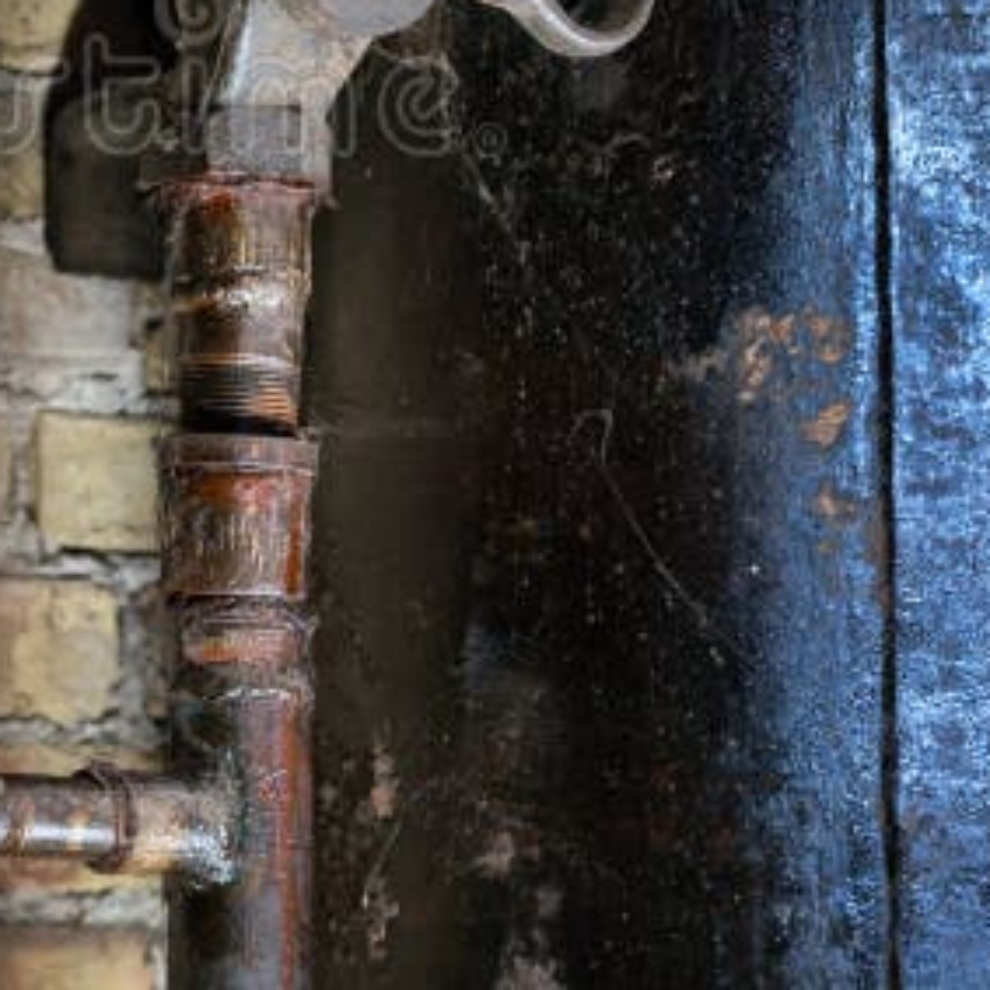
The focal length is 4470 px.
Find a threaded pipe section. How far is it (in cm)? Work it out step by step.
Position in the image: (239, 302)
Edge pixels: (236, 180), (239, 432)
Apparent size = √((239 - 236)² + (432 - 180)²) = 252 px
Real size ≈ 9.2 cm
Distance = focal length · real size / apparent size = 4470 · 9.2 / 252 = 163.2 cm
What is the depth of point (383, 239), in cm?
168.1
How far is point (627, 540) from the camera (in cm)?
156.9
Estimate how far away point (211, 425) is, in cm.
162.1
